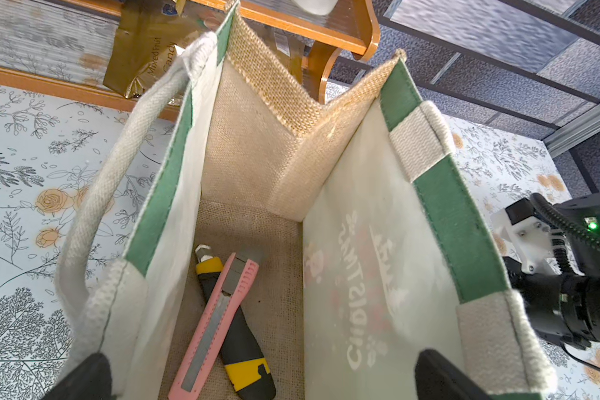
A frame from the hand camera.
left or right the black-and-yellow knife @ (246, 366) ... Left
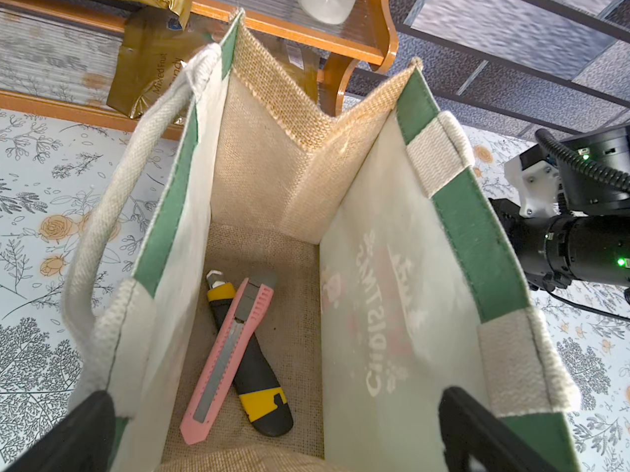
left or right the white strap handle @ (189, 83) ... Left
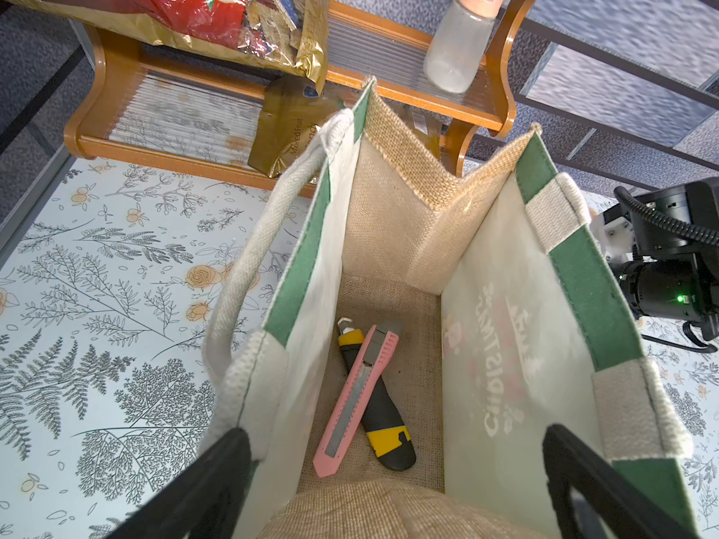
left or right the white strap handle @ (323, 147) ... Left
